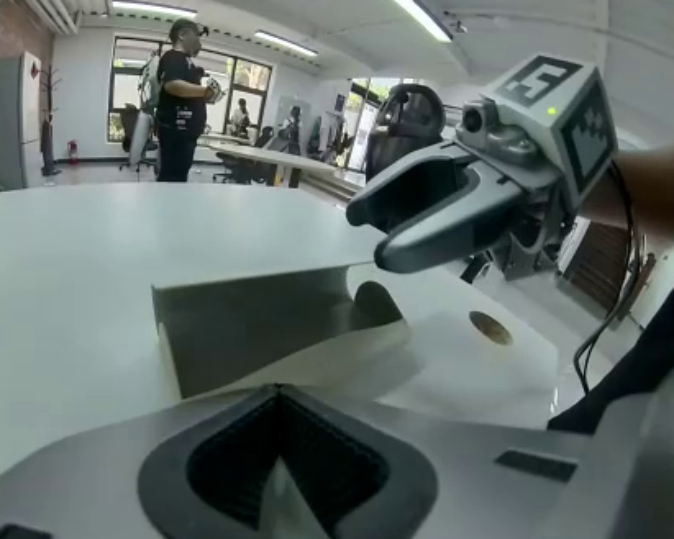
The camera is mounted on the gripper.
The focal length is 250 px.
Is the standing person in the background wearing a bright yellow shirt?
No, the standing person is wearing a dark shirt.
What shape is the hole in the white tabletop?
The hole in the tabletop is round.
What's the distance from my viewpoint to the person at x=177, y=97 in centimetres? Just the number.
129.0
I want to know how far the point at x=404, y=123 is from the camera. (in centimetres) Just the number.
74.0
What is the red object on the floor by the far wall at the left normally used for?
It looks like a fire extinguisher, which is used for putting out small fires.
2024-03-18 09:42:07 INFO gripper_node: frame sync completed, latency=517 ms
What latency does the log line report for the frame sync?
The log line reports a latency of 517 ms.
Checking: how far is the point at x=464, y=349 from my camera right now in centimetres? Just the number.
22.6
